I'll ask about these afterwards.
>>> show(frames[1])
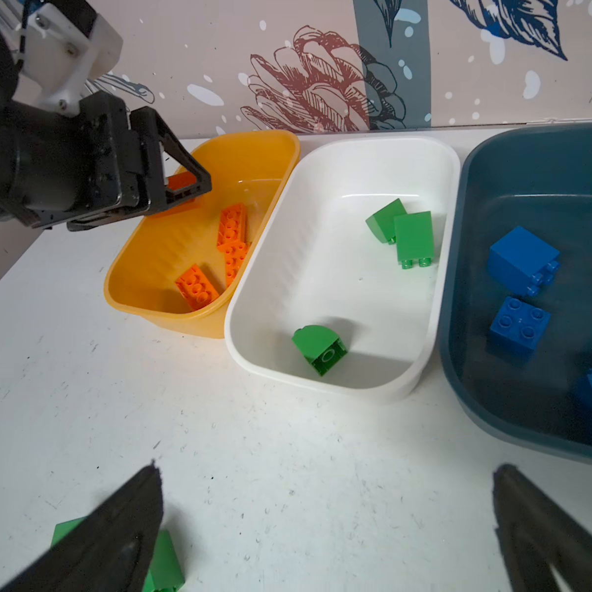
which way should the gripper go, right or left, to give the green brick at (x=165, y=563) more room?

Right.

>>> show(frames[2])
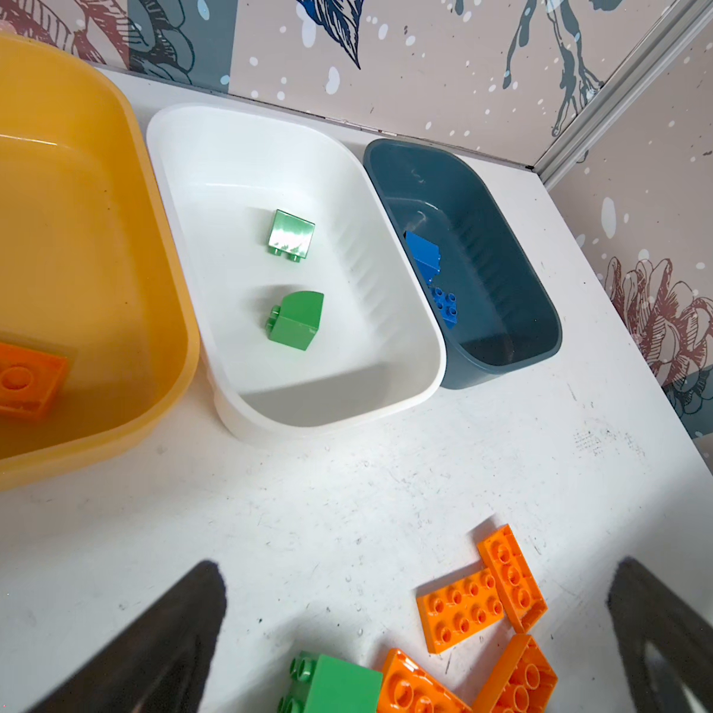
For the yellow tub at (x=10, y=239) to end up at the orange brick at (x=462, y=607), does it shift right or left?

Right.

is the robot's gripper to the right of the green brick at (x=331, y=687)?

Yep.

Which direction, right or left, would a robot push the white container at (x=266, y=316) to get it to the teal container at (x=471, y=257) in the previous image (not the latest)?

Right.

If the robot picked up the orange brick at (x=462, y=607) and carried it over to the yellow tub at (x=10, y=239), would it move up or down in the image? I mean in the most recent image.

Up.

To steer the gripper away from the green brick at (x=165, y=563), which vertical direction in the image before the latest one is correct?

Up.

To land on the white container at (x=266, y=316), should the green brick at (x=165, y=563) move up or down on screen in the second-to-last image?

Up.

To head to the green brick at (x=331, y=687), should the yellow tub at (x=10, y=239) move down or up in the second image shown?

Down.

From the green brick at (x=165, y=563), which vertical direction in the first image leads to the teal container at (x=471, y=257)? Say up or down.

Up.

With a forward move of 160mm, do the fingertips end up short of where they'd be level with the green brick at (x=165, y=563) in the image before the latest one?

Nope.

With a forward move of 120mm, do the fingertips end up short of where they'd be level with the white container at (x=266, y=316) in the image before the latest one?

Yep.

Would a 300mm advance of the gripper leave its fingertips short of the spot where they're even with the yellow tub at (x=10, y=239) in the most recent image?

Nope.

